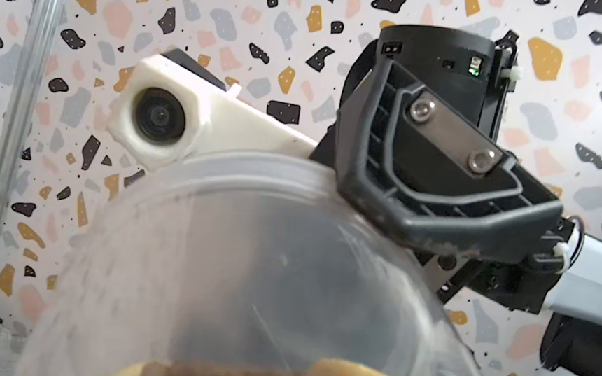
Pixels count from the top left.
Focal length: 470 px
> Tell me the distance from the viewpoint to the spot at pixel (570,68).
69.7 centimeters.
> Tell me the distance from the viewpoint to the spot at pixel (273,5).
75.5 centimeters.
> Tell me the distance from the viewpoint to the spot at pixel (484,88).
22.6 centimeters.
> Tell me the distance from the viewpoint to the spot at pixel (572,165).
69.3 centimeters.
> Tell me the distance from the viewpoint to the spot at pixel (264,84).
75.5 centimeters.
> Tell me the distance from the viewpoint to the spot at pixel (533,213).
13.1 centimeters.
